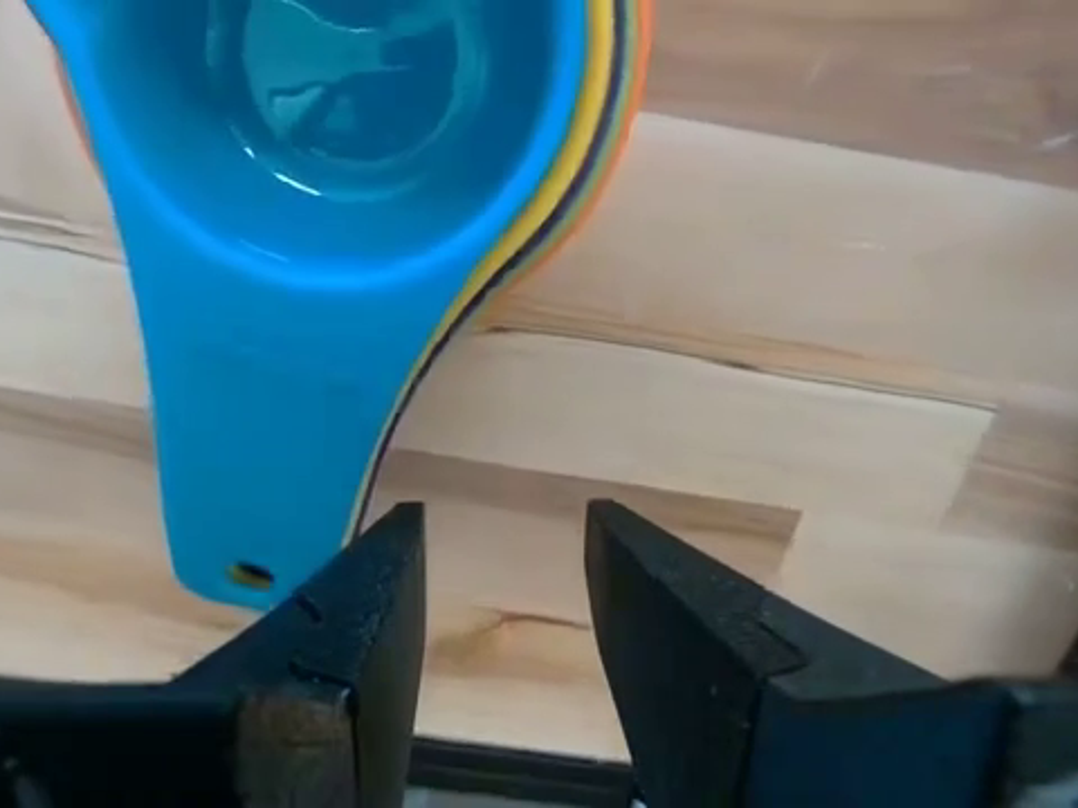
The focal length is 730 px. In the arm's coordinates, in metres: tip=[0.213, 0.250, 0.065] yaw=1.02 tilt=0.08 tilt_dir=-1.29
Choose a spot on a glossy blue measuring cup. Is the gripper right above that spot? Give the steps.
Glossy blue measuring cup: at (329, 133)
Spot straight below the gripper: (503, 356)
Error right in the picture ≈ -0.036 m
Error up in the picture ≈ 0.052 m
Picture right, in the arm's axes = (cos(yaw), sin(yaw)) = (cos(1.02), sin(1.02)) = (0.523, 0.852)
Picture up, in the arm's axes = (-sin(yaw), cos(yaw)) = (-0.852, 0.523)
Move = error right × picture right + error up × picture up = -0.036 × (0.523, 0.852) + 0.052 × (-0.852, 0.523) = (-0.063, -0.003) m
Goal = tip + move = (0.213, 0.250) + (-0.063, -0.003) = (0.150, 0.247) m
Distance to move = √((-0.063)² + (-0.003)²) = 0.063 m
Lined up (within 0.02 m)? 0.063 ≥ 0.02, so no
